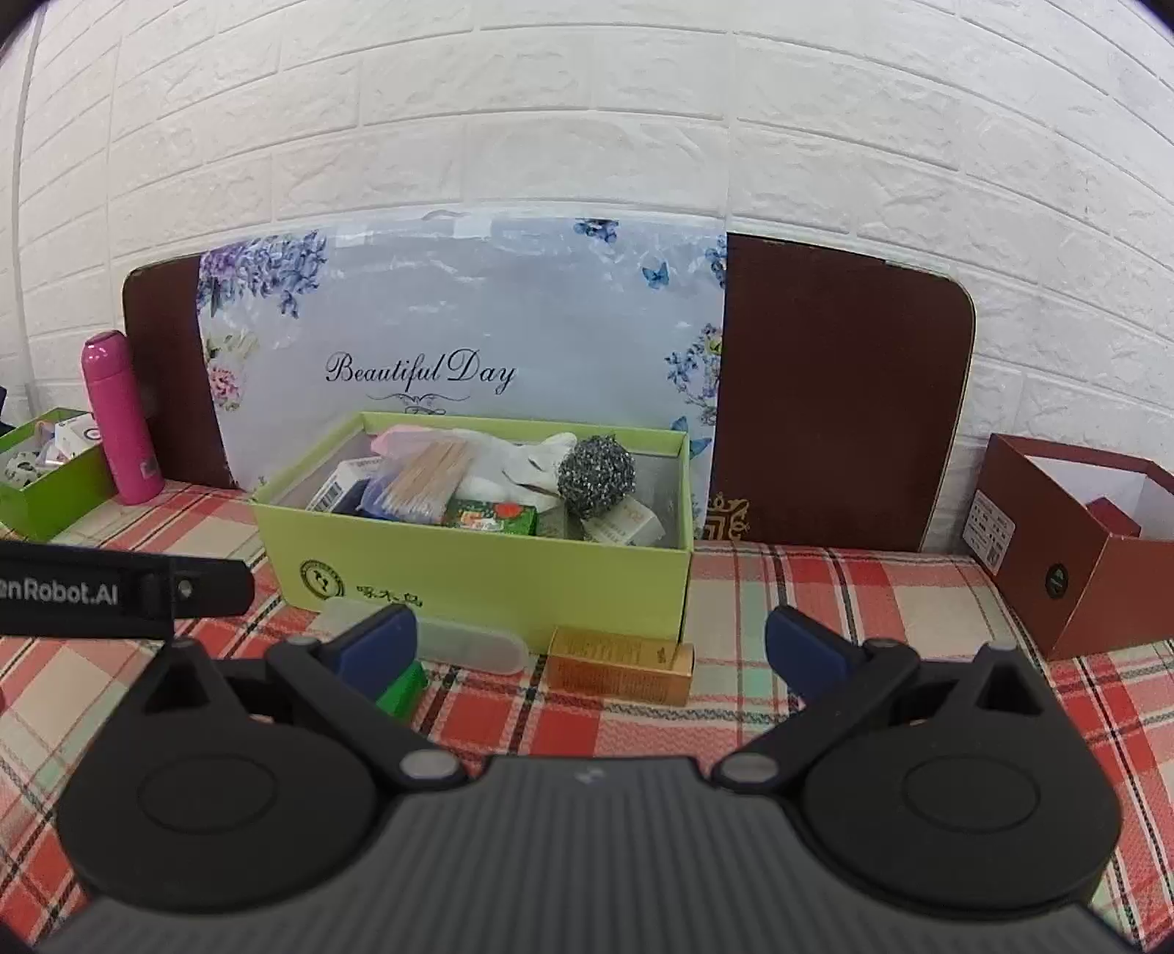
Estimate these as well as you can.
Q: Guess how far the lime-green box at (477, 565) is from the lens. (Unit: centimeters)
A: 29.6
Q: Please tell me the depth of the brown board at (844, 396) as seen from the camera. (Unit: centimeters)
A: 38.7
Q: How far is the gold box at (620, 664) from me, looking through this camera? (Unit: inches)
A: 11.2
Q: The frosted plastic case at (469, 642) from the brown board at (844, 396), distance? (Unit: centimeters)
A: 32.2
